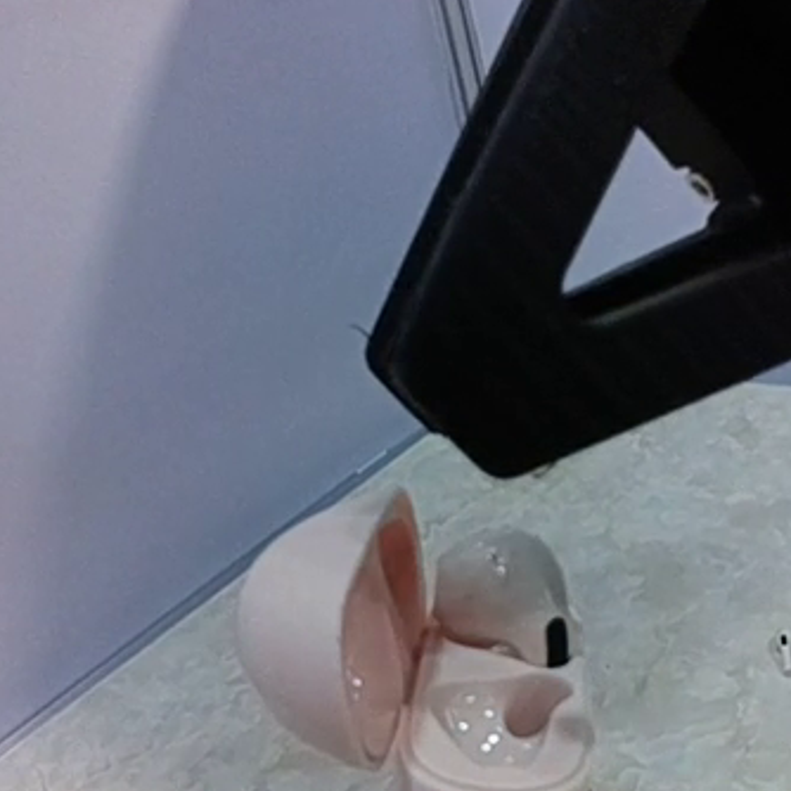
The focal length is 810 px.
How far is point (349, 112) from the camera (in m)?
0.746
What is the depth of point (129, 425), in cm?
60.1
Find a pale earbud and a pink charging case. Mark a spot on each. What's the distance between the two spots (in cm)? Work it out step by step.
Pale earbud: at (500, 586), depth ≈ 9.7 cm
Pink charging case: at (458, 692), depth ≈ 8.4 cm
Difference across the image ≈ 1.1 cm
Depth difference = 9.7 - 8.4 = 1.3 cm
Distance = sqrt(difference across the image^2 + depth difference^2) = sqrt(1.1^2 + 1.3^2) = 1.7 cm
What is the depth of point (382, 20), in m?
0.762
